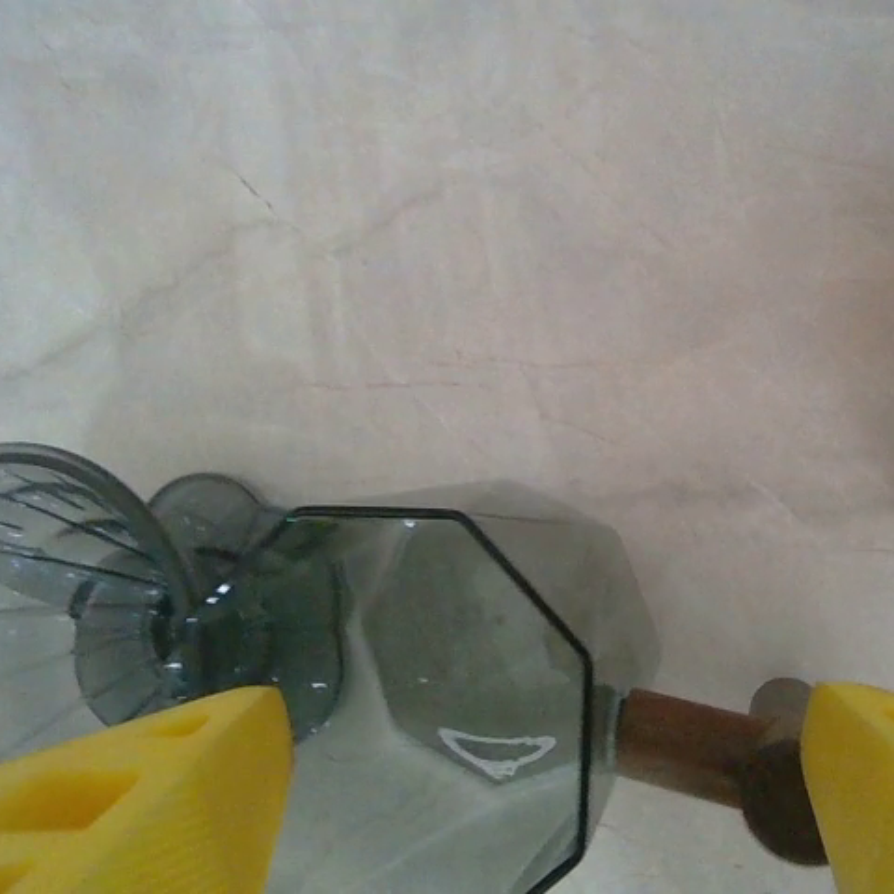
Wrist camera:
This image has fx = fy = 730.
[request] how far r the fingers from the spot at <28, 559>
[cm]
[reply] My estimate: 16.8 centimetres.
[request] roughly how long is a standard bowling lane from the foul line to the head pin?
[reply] it's about 60 feet, or a bit over 18 metres.
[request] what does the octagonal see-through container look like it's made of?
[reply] clear glass or plastic
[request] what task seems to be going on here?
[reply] a gripper seems to be reaching down to pick up one of the items on the pale surface.
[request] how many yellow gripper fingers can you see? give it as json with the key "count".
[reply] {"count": 2}
